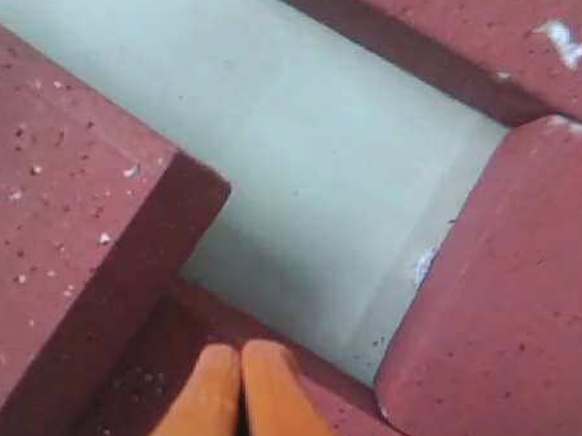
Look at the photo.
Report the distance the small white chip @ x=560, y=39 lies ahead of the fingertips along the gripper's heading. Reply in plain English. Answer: The fingertips would draw even with the small white chip @ x=560, y=39 after a forward move of 112 millimeters.
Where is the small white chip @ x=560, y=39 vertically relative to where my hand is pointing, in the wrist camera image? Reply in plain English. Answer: The vertical component of the small white chip @ x=560, y=39's offset from the gripper axis, in the wrist image, is 56 millimeters up.
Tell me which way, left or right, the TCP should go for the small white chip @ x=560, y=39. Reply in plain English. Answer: Relative to the gripper, the small white chip @ x=560, y=39 is on the right.
